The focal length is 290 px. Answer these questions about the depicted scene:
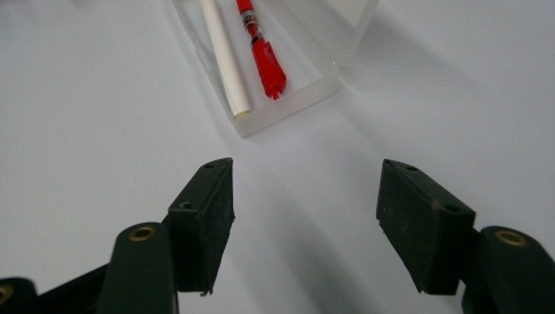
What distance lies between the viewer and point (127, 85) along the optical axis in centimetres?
22.2

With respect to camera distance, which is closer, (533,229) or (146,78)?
(533,229)

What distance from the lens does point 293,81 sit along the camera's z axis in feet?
0.640

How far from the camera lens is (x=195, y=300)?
140 millimetres

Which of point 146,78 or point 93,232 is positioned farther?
point 146,78

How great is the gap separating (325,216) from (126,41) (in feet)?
0.747

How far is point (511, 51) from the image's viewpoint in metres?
0.178

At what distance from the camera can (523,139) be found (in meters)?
0.150

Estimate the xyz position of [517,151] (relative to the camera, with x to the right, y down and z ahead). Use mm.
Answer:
(124, -3, 148)

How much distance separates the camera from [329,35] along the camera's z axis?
0.188m

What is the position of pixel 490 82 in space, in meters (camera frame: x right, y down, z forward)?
(0.127, -0.044, 0.170)

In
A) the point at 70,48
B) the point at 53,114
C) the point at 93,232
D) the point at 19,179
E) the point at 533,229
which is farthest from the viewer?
the point at 70,48

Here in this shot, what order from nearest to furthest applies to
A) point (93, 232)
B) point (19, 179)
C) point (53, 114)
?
1. point (93, 232)
2. point (19, 179)
3. point (53, 114)

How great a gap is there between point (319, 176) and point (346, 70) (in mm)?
79

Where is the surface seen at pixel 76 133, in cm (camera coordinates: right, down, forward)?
(-14.6, -1.7, 20.8)

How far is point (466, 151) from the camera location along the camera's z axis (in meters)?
0.152

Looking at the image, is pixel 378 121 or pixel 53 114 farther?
pixel 53 114

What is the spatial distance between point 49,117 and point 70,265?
125 millimetres

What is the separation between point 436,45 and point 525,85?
5.6cm

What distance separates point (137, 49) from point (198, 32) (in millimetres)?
54

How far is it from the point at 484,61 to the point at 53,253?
0.282m

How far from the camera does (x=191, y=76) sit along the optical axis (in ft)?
0.704

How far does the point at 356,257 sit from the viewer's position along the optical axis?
0.450 ft
